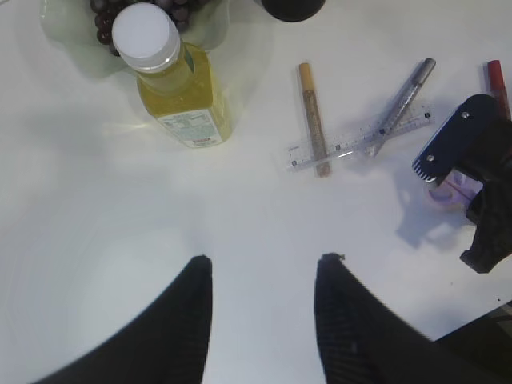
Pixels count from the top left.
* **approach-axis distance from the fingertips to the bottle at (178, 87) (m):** 0.20
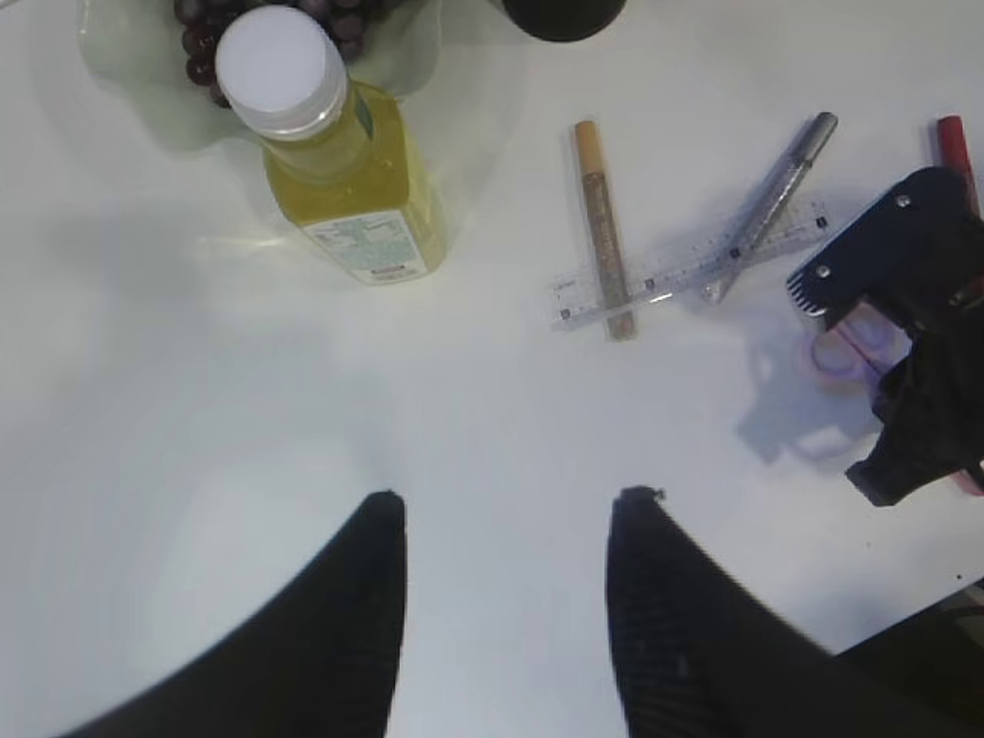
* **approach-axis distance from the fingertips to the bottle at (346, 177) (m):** 0.20
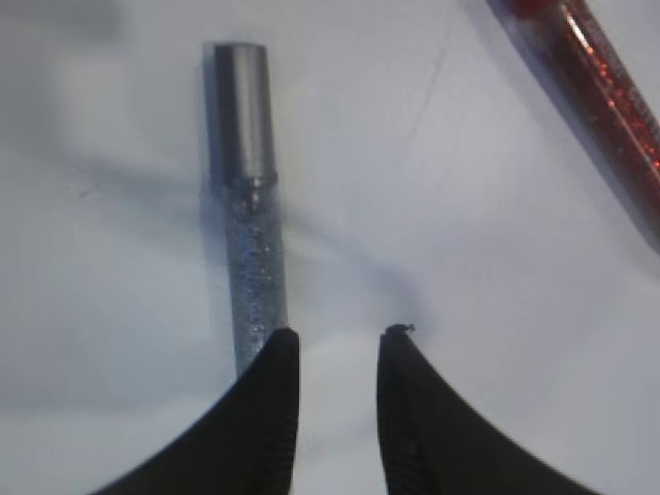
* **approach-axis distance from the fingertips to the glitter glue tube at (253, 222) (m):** 0.02
